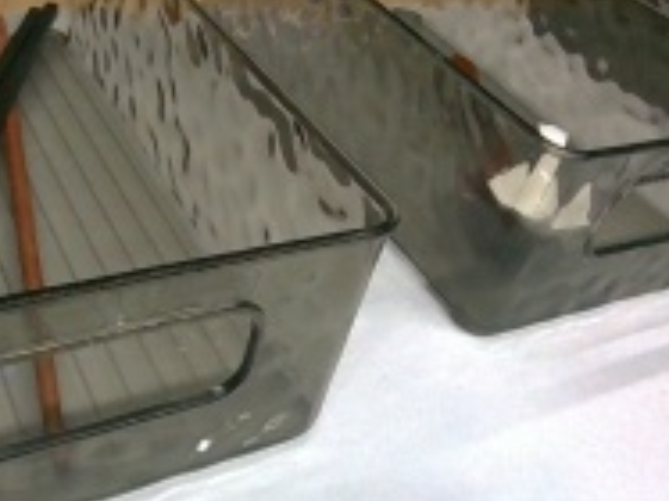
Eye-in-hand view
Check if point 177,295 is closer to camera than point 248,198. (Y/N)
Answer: Y.
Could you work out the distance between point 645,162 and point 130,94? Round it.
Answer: 19 cm.
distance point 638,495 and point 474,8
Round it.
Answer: 30 cm.
